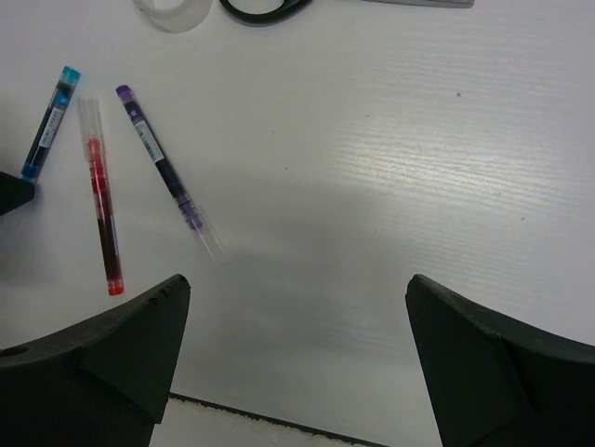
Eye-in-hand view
one word, left or right: which side of the blue pen at (69,78) is the tape roll on in the picture? Right.
Determine whether the gripper lies to the right or left of the red pen at (89,120) in image coordinates. Right.
